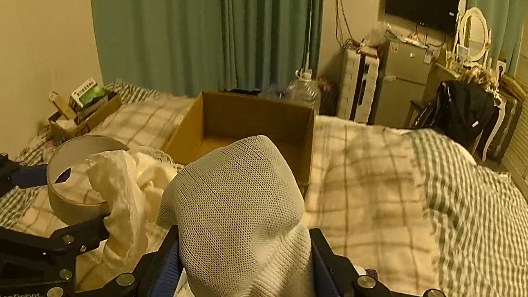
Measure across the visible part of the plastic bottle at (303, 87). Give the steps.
Actual size ~ 23.3 cm
Edge pixels: (291, 81), (320, 96)
Apparent size = sqrt((320 - 291)**2 + (96 - 81)**2) = 33 px
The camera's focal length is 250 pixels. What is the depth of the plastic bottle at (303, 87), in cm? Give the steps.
Distance = focal length * actual size / apparent size = 250 * 23.3 / 33 = 176.5 cm
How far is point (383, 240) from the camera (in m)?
0.289
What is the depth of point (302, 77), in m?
1.714
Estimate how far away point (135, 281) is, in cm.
7.1
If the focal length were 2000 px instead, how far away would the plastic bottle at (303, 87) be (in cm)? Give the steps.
Distance = focal length * actual size / apparent size = 2000 * 23.3 / 33 = 1412.1 cm
